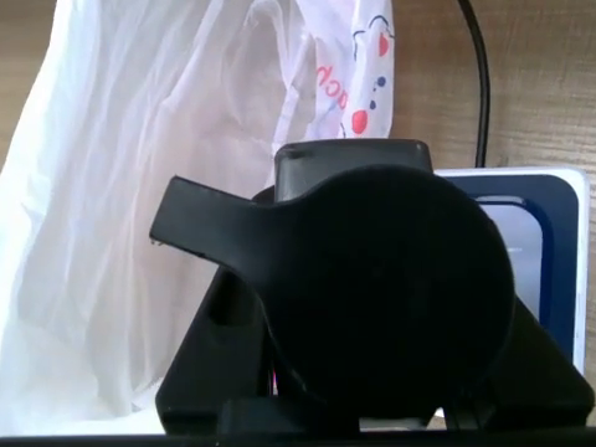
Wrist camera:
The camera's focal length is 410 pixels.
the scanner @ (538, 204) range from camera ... 0.15 metres.
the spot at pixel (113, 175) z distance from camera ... 0.24 metres.
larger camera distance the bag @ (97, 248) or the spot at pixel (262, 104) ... The spot at pixel (262, 104).
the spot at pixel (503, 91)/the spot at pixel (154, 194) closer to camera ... The spot at pixel (503, 91).
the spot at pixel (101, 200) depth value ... 0.24 metres.
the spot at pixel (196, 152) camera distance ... 0.30 metres.
